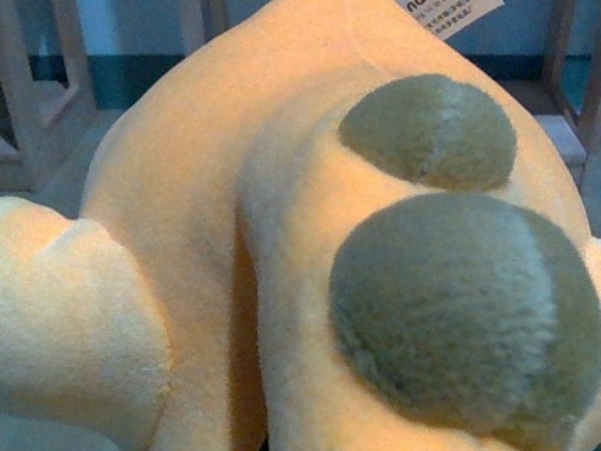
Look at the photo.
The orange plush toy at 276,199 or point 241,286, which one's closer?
the orange plush toy at 276,199
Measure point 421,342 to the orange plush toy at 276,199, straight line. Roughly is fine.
3 cm
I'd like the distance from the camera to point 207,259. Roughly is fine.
12 cm
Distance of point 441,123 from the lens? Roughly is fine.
7 cm
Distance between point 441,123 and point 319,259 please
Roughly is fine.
2 cm
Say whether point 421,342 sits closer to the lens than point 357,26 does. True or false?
true
